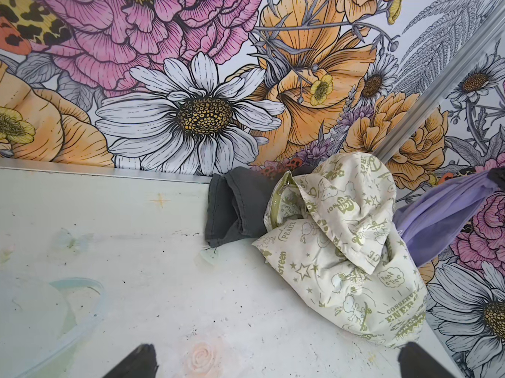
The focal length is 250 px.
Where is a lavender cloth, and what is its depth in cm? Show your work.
Position in the image: (428, 221)
Edge pixels: (433, 188), (460, 230)
Size in the image = sqrt((460 - 433)**2 + (230 - 188)**2) = 50 px
True size ~ 7.4 cm
Distance from the camera = focal length * true size / size in the image = 250 * 7.4 / 50 = 37.0 cm
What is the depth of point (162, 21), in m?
0.354
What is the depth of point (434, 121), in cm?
70.0
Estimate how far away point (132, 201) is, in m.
0.440
